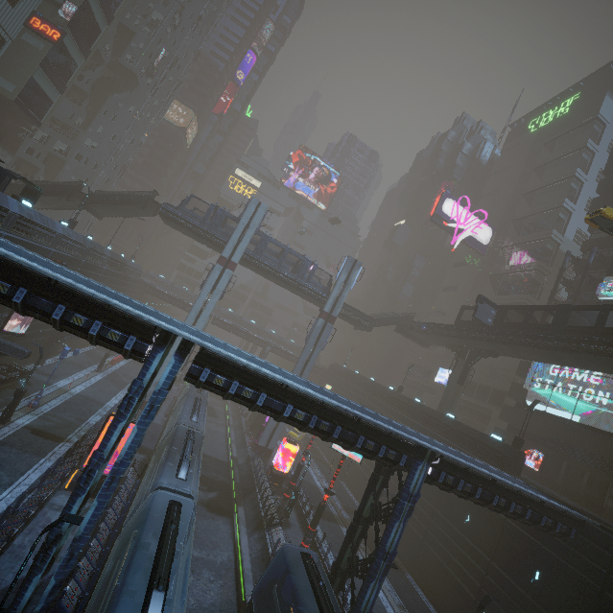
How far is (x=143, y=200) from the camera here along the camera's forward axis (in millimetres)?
34893

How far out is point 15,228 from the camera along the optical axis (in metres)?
20.9

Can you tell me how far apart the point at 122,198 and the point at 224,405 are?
117 ft

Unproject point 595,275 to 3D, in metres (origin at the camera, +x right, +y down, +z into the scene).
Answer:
(35.24, -3.71, 37.42)

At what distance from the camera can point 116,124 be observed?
52.7 metres

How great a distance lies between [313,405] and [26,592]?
40.6 feet

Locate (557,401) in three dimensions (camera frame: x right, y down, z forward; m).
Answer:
(27.09, 10.27, 33.06)

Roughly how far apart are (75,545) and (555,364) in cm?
3788

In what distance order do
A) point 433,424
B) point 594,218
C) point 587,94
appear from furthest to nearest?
1. point 587,94
2. point 433,424
3. point 594,218

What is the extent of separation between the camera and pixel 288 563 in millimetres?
15284

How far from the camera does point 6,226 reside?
785 inches

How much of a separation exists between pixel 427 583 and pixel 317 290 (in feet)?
100

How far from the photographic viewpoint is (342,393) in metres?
53.5

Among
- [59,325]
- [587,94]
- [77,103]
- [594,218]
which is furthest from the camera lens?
[587,94]

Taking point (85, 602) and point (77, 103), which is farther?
point (77, 103)

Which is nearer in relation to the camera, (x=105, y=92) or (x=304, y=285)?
(x=304, y=285)

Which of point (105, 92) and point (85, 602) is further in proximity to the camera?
point (105, 92)

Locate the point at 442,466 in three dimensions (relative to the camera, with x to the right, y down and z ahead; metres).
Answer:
(7.15, 8.42, 16.11)

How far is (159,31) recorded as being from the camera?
51.8m

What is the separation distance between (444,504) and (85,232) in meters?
69.9

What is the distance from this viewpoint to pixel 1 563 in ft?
42.8

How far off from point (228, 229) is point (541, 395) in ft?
142

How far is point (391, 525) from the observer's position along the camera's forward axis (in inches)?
607
